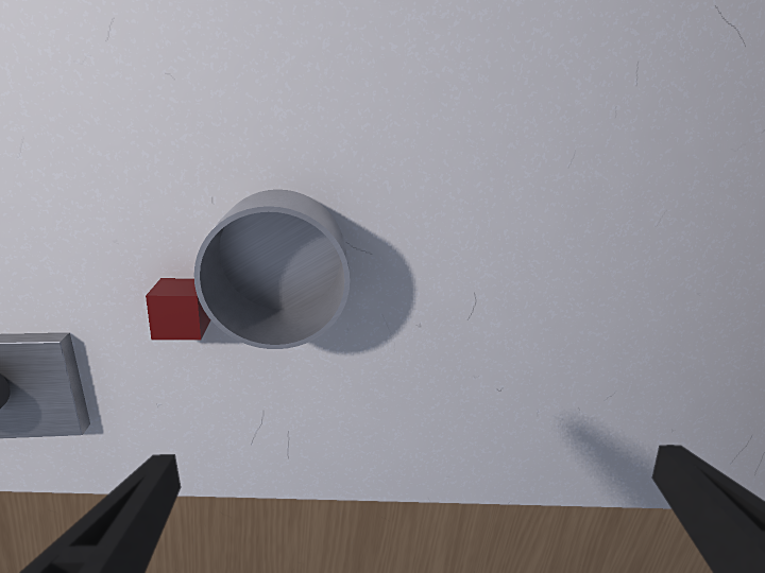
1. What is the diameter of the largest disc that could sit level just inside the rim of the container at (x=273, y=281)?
0.071 m
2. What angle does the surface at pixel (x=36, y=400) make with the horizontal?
0 degrees
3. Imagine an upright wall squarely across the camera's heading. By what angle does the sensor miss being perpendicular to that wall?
22 degrees
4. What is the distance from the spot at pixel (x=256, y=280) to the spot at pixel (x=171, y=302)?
0.048 m
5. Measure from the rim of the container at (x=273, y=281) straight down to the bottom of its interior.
0.043 m
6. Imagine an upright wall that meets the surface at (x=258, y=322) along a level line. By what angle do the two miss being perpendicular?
89 degrees
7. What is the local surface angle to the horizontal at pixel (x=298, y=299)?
0 degrees
